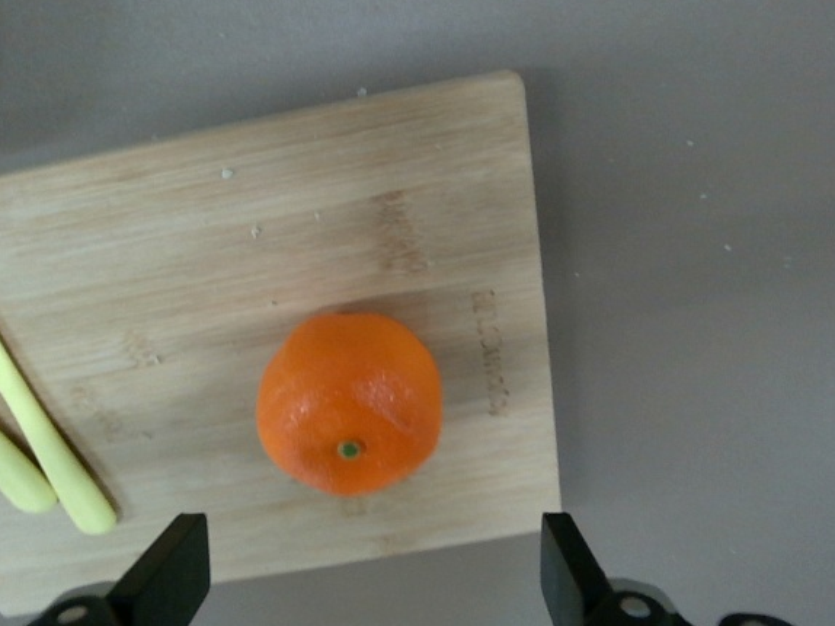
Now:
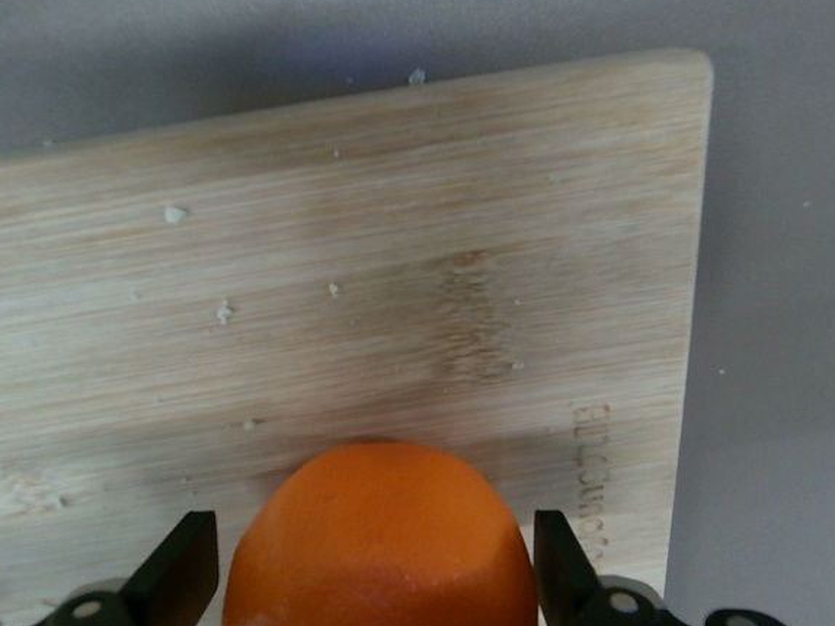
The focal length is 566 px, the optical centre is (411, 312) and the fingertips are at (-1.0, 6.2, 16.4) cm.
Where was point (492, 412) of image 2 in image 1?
[419, 295]
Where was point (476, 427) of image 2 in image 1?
[410, 305]
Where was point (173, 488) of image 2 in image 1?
[225, 350]
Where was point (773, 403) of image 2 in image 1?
[615, 296]
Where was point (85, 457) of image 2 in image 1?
[172, 328]
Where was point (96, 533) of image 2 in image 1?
[177, 383]
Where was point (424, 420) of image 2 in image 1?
[377, 300]
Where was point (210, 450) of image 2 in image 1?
[247, 323]
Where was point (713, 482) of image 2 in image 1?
[583, 355]
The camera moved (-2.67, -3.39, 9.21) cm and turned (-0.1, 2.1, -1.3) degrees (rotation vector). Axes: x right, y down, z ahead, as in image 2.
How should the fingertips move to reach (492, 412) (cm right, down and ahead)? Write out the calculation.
Same point in image 1: (419, 295)
Lens distortion: small
With the camera's turn undone = (419, 295) rotated by (0.1, -2.1, 1.3) degrees = (399, 294)
Parallax in y = 294 - 412 = -118 px
Pixels from centre = 294 - 312 = -18 px
Depth = (focal length * move down - pixels from centre * move ahead) / parallax = (566 * (-3.39) - (-18) * 9.21) / (-118) = (-1918.74 - (-165.78)) / (-118) = -1752.96 / (-118) = 14.9 cm
Right of the camera = (x - centre x) * depth / focal length = (492 - 411) * 14.9 / 566 = 2.1 cm
Down from the camera = (y - centre y) * depth / focal length = (412 - 312) * 14.9 / 566 = 2.6 cm
From the fingertips = (right, down, depth) - fingertips = (2.1, 2.6, 14.9) - (-1.0, 6.2, 16.4) = (3.1, -3.6, -1.5) cm
Between the fingers? no
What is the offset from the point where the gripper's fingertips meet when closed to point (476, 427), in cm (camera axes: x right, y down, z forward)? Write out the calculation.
Same point in image 1: (410, 305)
Lens distortion: small
With the camera's turn undone = (410, 305) rotated by (0.1, -2.1, 1.3) degrees = (389, 304)
Parallax in y = 304 - 427 = -123 px
Pixels from centre = 304 - 312 = -8 px
Depth = (focal length * move down - pixels from centre * move ahead) / parallax = (566 * (-3.39) - (-8) * 9.21) / (-123) = (-1918.74 - (-73.68)) / (-123) = -1845.06 / (-123) = 15.0 cm
Right of the camera = (x - centre x) * depth / focal length = (476 - 411) * 15.0 / 566 = 1.7 cm
Down from the camera = (y - centre y) * depth / focal length = (427 - 312) * 15.0 / 566 = 3.0 cm
From the fingertips = (right, down, depth) - fingertips = (1.7, 3.0, 15.0) - (-1.0, 6.2, 16.4) = (2.7, -3.2, -1.4) cm
Between the fingers? no
